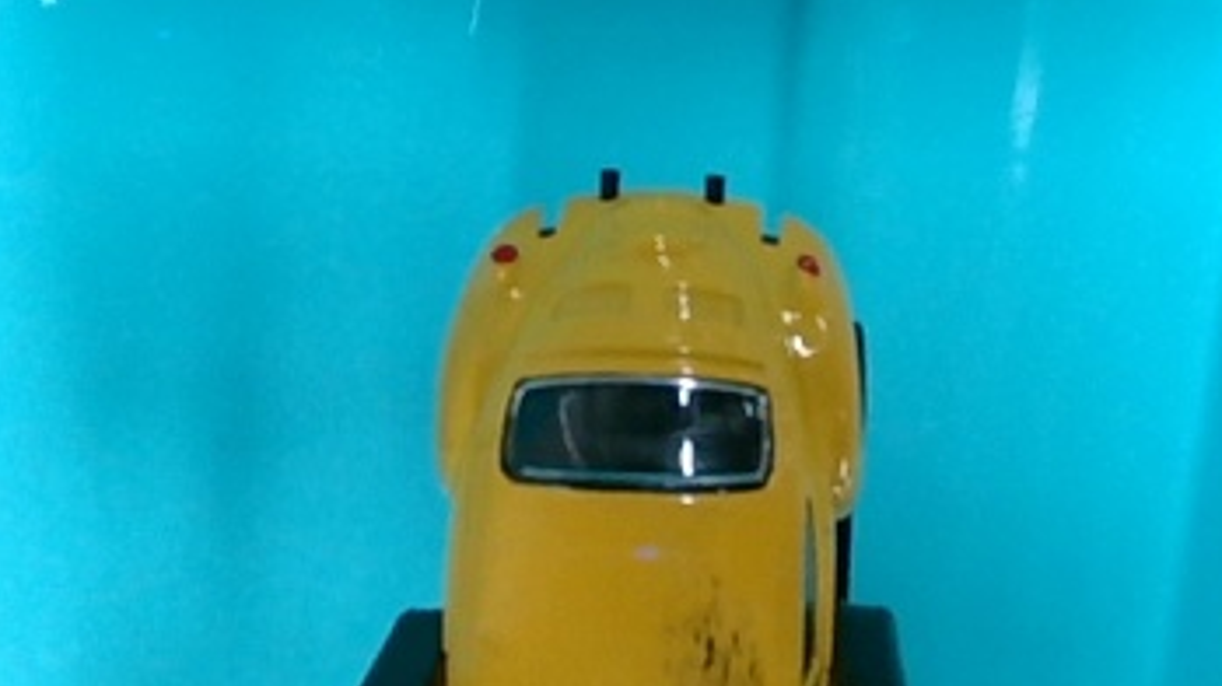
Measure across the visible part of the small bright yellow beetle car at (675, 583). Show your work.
True span ≈ 3.9 cm
Edge pixels: (451, 581), (843, 586)
Span in pixels = sqrt((843 - 451)^2 + (586 - 581)^2) = 392 px
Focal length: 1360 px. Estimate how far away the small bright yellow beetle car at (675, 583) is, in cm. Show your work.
Distance from the camera = focal length * true span / span in pixels = 1360 * 3.9 / 392 = 13.5 cm
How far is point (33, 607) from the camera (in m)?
0.206
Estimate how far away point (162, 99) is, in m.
0.196
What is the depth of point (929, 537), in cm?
26.5
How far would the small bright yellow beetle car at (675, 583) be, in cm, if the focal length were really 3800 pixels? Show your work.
Distance from the camera = focal length * true span / span in pixels = 3800 * 3.9 / 392 = 37.8 cm
